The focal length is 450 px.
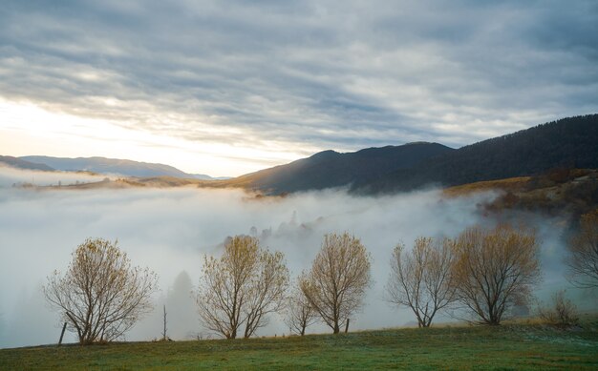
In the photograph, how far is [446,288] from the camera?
59719 millimetres

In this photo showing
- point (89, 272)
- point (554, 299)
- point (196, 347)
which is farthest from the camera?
point (554, 299)

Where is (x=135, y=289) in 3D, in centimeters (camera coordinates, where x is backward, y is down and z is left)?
(-4750, 1102, 1734)

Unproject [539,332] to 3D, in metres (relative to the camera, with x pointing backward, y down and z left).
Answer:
(-43.00, 14.09, -23.02)

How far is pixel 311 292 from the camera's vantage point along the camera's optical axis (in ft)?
190

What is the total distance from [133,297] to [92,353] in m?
13.0

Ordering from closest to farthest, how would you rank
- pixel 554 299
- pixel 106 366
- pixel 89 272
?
pixel 106 366
pixel 89 272
pixel 554 299

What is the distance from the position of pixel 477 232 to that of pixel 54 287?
50.4 metres

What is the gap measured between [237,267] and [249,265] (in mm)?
1482

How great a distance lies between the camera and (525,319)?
61500mm

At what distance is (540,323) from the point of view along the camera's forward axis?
154 ft

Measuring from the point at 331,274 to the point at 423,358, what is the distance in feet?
89.3

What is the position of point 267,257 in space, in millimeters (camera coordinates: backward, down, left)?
(-54438, 8806, 3766)

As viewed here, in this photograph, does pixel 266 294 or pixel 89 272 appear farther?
pixel 266 294

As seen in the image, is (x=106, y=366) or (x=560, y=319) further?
(x=560, y=319)

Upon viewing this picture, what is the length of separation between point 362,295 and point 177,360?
33.8m

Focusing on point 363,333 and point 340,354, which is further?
point 363,333

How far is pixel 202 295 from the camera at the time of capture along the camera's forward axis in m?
62.8

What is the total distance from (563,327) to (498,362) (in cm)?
2365

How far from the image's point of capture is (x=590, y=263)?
68750mm

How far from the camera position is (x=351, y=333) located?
46.7 meters

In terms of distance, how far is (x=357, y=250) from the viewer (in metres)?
57.4

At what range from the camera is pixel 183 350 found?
3631cm
